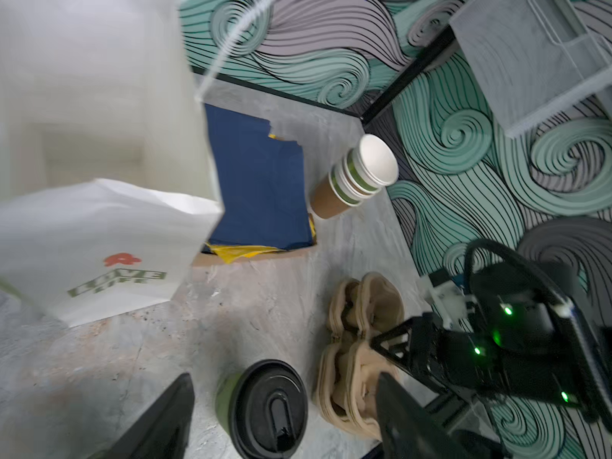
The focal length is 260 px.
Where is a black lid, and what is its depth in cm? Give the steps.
Pixel: (269, 407)
Edges: (230, 409), (307, 409)
Size in pixels = 307 - 230 = 77 px
Real size ≈ 8.0 cm
Distance from the camera = focal length · real size / size in pixels = 260 · 8.0 / 77 = 27.0 cm
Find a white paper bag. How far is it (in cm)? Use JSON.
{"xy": [72, 199], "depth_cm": 11.2}
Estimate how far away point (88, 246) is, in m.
0.15
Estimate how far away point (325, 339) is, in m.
0.46
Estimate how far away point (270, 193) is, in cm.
45.6
